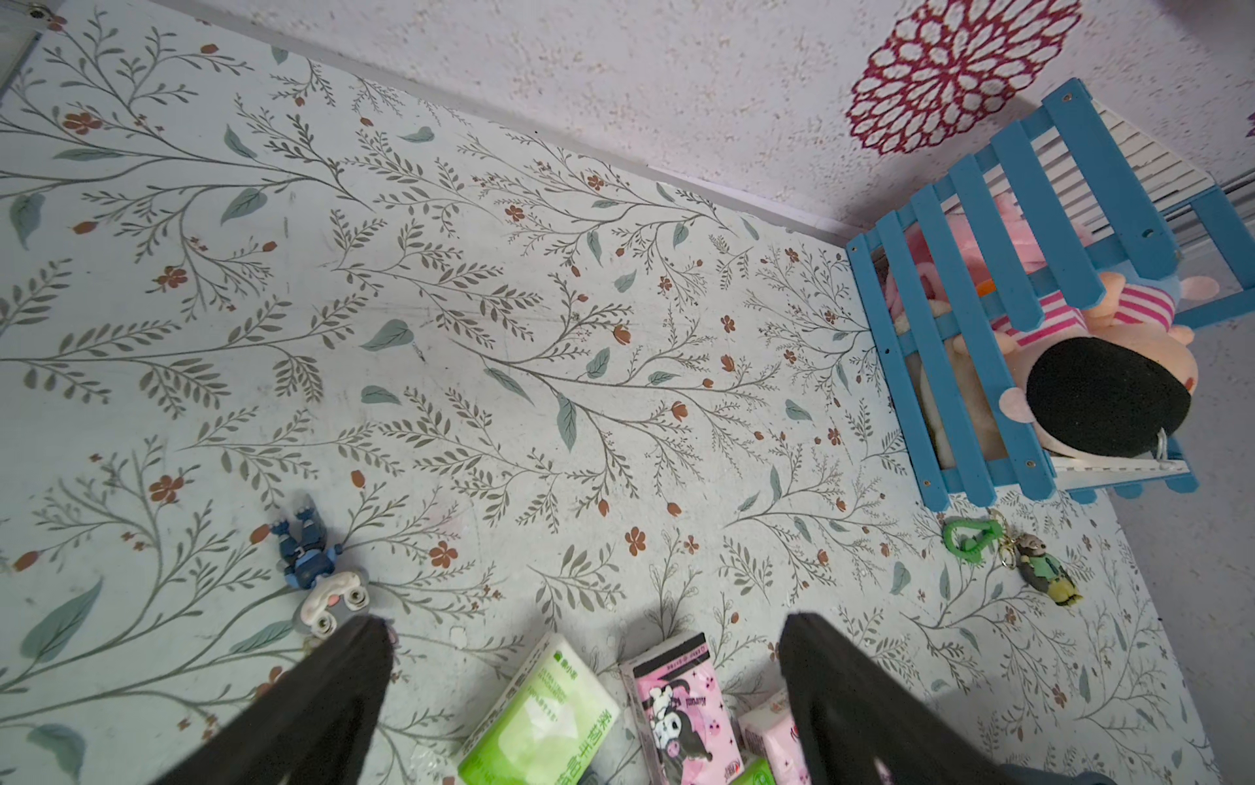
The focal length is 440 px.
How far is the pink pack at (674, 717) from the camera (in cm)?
27.2
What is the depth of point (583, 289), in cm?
36.8
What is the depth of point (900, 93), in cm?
42.8
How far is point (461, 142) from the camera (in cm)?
37.3
